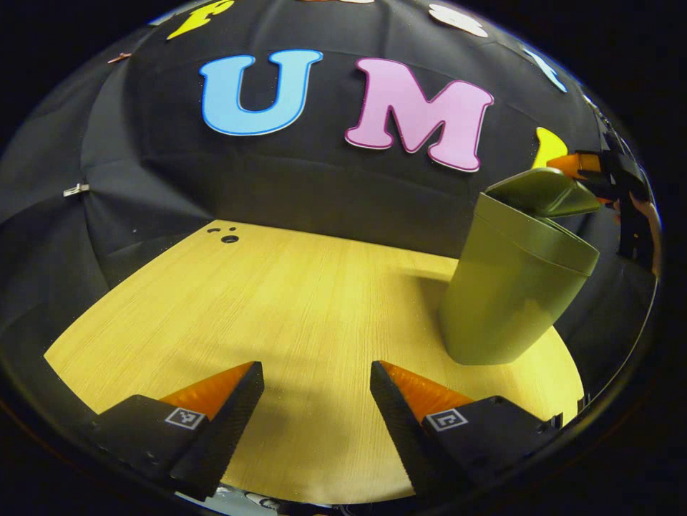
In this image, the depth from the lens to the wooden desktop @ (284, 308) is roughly 41.1 centimetres.
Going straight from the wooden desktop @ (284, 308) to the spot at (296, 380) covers 16.8 centimetres.
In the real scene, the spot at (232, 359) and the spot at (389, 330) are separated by 27.8 centimetres, point to point.
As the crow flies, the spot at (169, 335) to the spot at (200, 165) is 55.6 centimetres.
